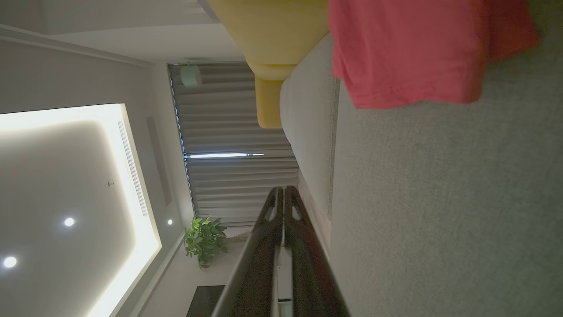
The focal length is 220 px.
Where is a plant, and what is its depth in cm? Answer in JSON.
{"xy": [204, 236], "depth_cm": 333.1}
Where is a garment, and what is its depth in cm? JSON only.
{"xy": [417, 47], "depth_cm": 12.0}
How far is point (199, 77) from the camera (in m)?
2.993
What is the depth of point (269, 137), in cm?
369.4
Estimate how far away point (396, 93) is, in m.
0.164
